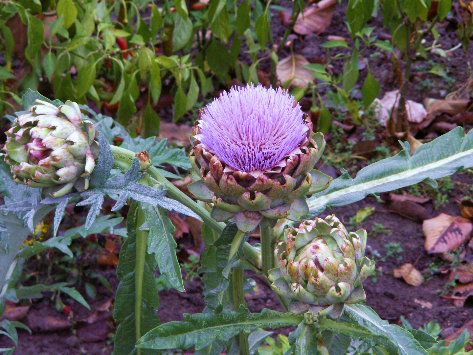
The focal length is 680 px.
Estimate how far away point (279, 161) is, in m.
0.571
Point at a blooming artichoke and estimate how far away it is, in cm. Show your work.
Pixel: (255, 157)
Edge pixels: (235, 88), (272, 219)
Size in the image = sqrt((272 - 235)^2 + (219 - 88)^2) = 136 px
True size: about 11.5 cm
Depth = focal length * true size / size in the image = 680 * 11.5 / 136 = 57.5 cm
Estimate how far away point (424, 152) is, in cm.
69.4
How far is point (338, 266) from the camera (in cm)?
57.6
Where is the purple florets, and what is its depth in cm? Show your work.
Pixel: (252, 127)
Edge pixels: (196, 136), (303, 123)
Size in the image = sqrt((303 - 196)^2 + (136 - 123)^2) = 108 px
True size: about 9.2 cm
Depth = focal length * true size / size in the image = 680 * 9.2 / 108 = 57.9 cm
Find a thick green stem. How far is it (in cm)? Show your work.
Pixel: (181, 198)
Edge pixels: (110, 145), (260, 264)
Size in the image = sqrt((260 - 110)^2 + (264 - 145)^2) = 191 px
True size: about 18.0 cm
Depth = focal length * true size / size in the image = 680 * 18.0 / 191 = 64.1 cm
